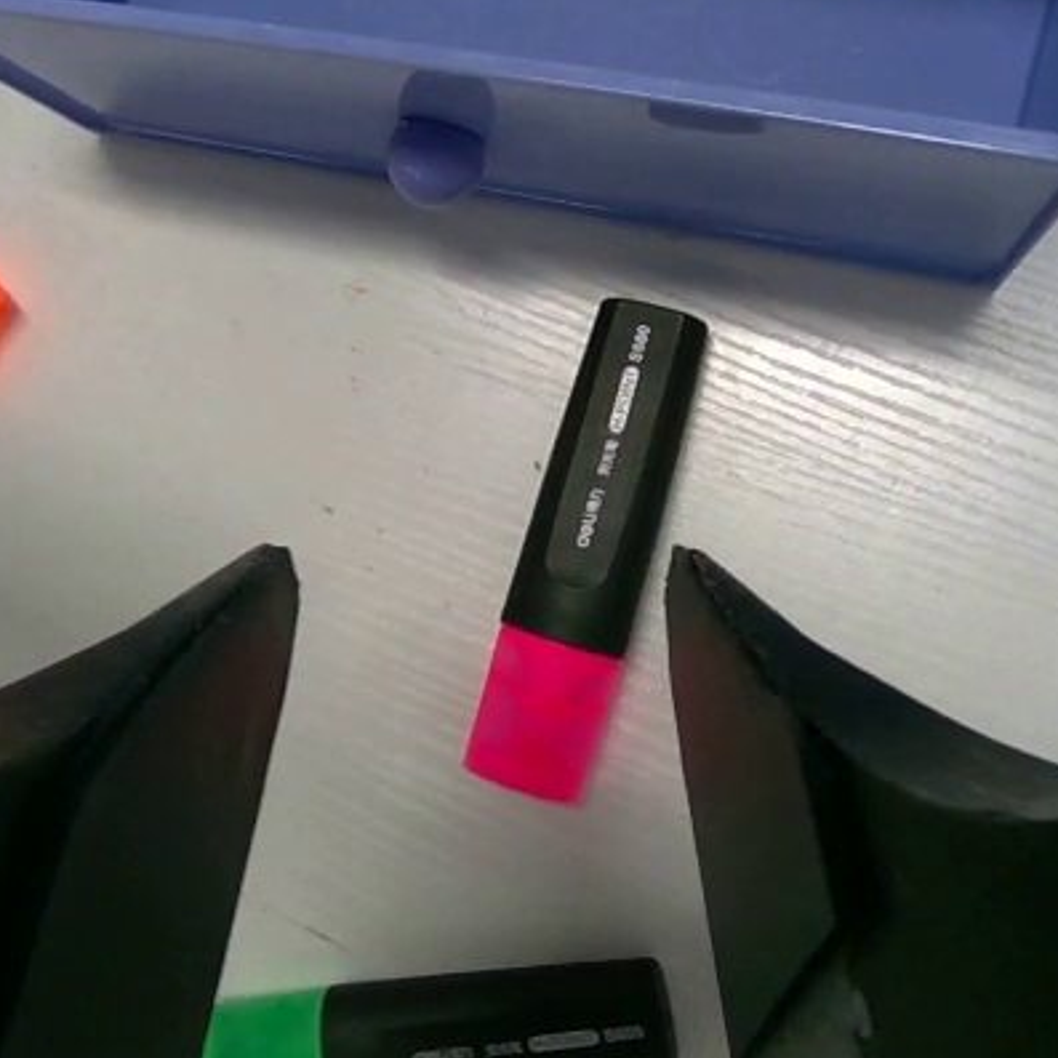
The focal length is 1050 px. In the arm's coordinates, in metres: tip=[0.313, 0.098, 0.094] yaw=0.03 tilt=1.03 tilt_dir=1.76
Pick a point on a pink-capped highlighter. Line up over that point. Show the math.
Pink-capped highlighter: at (555, 678)
Going straight down, the gripper lands at: (577, 575)
Error right in the image: about -0.005 m
Error up in the image: about -0.021 m
Image right, in the arm's axes = (cos(yaw), sin(yaw)) = (cos(0.03), sin(0.03)) = (1.000, 0.030)
Image up, in the arm's axes = (-sin(yaw), cos(yaw)) = (-0.030, 1.000)
Move = error right * image right + error up * image up = -0.005 * (1.000, 0.030) + (-0.021) * (-0.030, 1.000) = (-0.004, -0.021) m
New position = tip + move = (0.313, 0.098) + (-0.004, -0.021) = (0.309, 0.077) m
Distance to move = sqrt((-0.004)^2 + (-0.021)^2) = 0.021 m
Lined up to begin with (within 0.02 m)? 0.021 >= 0.02, so no
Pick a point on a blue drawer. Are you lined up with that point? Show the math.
Blue drawer: at (808, 25)
Going straight down, the gripper lands at: (577, 575)
Error right in the image: about 0.050 m
Error up in the image: about 0.118 m
Image right, in the arm's axes = (cos(yaw), sin(yaw)) = (cos(0.03), sin(0.03)) = (1.000, 0.030)
Image up, in the arm's axes = (-sin(yaw), cos(yaw)) = (-0.030, 1.000)
Move = error right * image right + error up * image up = 0.050 * (1.000, 0.030) + 0.118 * (-0.030, 1.000) = (0.046, 0.119) m
New position = tip + move = (0.313, 0.098) + (0.046, 0.119) = (0.359, 0.217) m
Distance to move = sqrt(0.046^2 + 0.119^2) = 0.128 m
Lined up (within 0.02 m)? 0.128 >= 0.02, so no
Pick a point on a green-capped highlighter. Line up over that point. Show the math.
Green-capped highlighter: at (560, 1019)
Going straight down, the gripper lands at: (577, 575)
Error right in the image: about -0.005 m
Error up in the image: about -0.089 m
Image right, in the arm's axes = (cos(yaw), sin(yaw)) = (cos(0.03), sin(0.03)) = (1.000, 0.030)
Image up, in the arm's axes = (-sin(yaw), cos(yaw)) = (-0.030, 1.000)
Move = error right * image right + error up * image up = -0.005 * (1.000, 0.030) + (-0.089) * (-0.030, 1.000) = (-0.002, -0.089) m
New position = tip + move = (0.313, 0.098) + (-0.002, -0.089) = (0.311, 0.009) m
Distance to move = sqrt((-0.002)^2 + (-0.089)^2) = 0.089 m
Lined up to begin with (within 0.02 m)? 0.089 >= 0.02, so no
